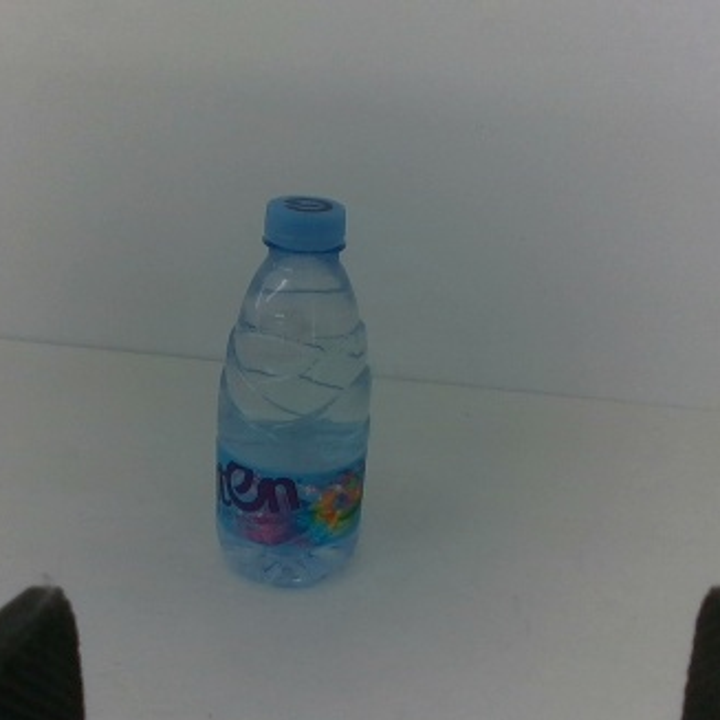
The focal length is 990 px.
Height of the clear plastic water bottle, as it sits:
6.6 inches.
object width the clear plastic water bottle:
2.4 inches.
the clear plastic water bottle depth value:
15.7 inches.
